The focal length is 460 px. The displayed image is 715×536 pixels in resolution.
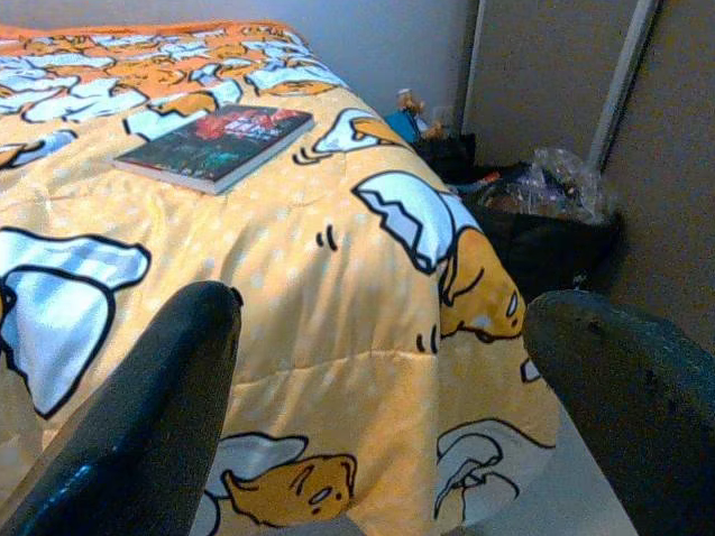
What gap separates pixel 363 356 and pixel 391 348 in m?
0.027

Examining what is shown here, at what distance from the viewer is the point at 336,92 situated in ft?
2.412

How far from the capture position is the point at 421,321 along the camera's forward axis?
1.371 feet

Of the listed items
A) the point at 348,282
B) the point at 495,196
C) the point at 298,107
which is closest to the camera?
the point at 348,282

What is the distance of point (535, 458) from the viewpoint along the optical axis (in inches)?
23.74

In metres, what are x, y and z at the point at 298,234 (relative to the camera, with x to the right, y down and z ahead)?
(-0.055, -0.030, 0.410)

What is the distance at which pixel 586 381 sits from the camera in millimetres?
84

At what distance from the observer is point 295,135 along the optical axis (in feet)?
1.796

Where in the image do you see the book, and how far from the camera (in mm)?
[216,142], 519 mm

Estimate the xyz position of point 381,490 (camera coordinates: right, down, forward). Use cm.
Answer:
(2.3, 22.7, 46.1)

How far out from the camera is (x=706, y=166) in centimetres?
87.8

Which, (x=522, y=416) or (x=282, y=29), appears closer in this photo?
(x=522, y=416)

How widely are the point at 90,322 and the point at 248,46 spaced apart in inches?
35.15

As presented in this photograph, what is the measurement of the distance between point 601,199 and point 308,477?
0.906 m

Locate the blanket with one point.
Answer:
[280,290]

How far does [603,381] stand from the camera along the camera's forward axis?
7.9 cm

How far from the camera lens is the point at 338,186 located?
0.457 meters

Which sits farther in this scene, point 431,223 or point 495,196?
point 495,196

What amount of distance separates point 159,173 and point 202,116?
0.597 ft
